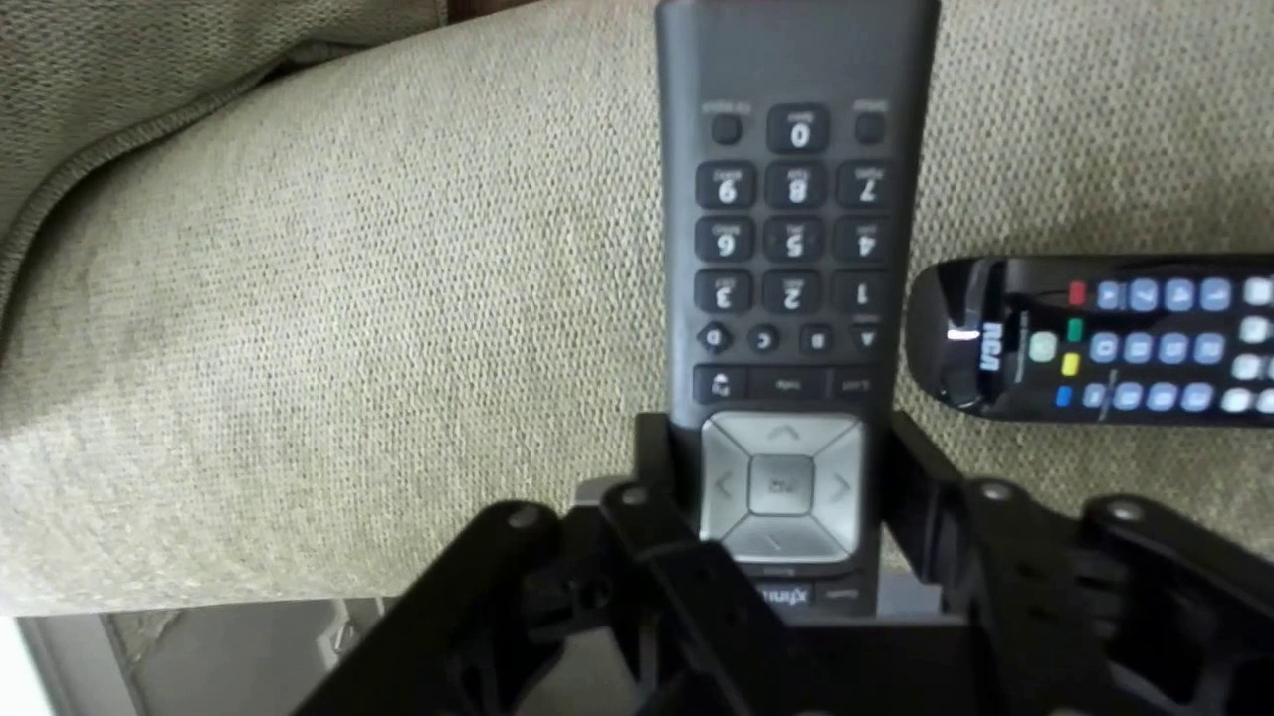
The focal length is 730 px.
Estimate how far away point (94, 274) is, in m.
0.316
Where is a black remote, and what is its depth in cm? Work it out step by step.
Position in the image: (793, 76)
Opposite edges: (667, 311), (899, 311)
Size in pixels = 899 - 667 = 232 px
Real size: about 4.4 cm
Distance = focal length * real size / size in pixels = 730 * 4.4 / 232 = 13.8 cm
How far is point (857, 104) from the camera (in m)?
0.127
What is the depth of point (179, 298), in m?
0.303
